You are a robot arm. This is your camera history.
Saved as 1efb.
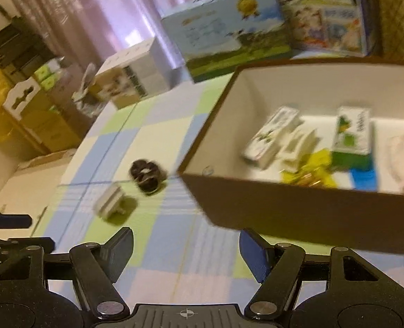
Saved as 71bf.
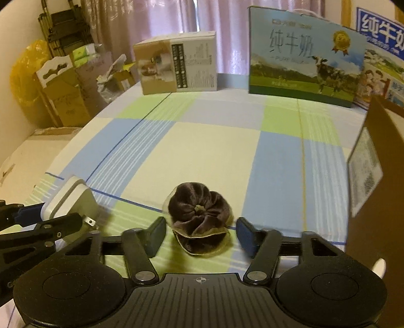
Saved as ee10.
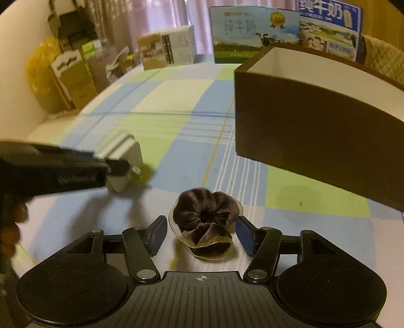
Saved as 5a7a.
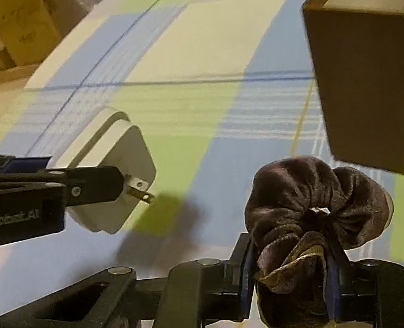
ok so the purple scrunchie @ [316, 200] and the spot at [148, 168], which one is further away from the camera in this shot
the spot at [148, 168]
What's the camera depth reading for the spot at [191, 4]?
0.539 meters
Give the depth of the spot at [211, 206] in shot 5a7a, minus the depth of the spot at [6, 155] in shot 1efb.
-1.185 meters
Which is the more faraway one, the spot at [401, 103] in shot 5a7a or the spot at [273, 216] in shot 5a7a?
the spot at [401, 103] in shot 5a7a
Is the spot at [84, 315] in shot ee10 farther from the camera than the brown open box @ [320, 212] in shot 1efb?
no
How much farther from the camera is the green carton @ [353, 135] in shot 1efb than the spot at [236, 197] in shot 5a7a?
0.047 meters
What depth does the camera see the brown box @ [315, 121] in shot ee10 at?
0.160 meters
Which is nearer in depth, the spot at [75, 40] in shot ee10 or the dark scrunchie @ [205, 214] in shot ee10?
the dark scrunchie @ [205, 214] in shot ee10
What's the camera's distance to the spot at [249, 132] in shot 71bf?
0.292 meters
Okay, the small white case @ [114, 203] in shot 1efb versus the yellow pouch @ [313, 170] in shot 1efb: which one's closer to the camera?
the yellow pouch
